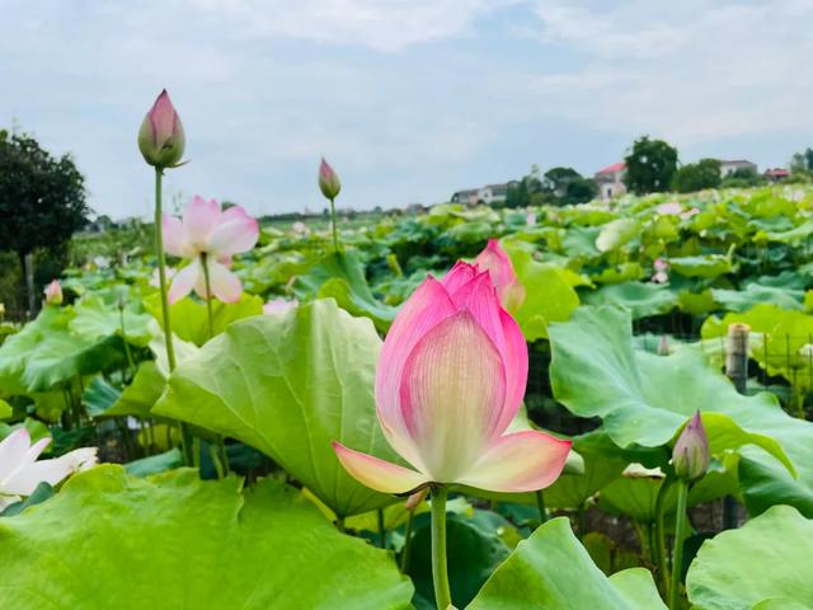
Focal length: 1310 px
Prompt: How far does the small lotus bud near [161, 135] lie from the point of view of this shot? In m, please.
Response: 1.83

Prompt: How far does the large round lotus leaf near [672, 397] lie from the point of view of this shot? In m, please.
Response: 2.21

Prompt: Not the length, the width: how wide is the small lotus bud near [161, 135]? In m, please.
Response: 0.06

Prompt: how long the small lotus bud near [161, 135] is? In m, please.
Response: 0.11

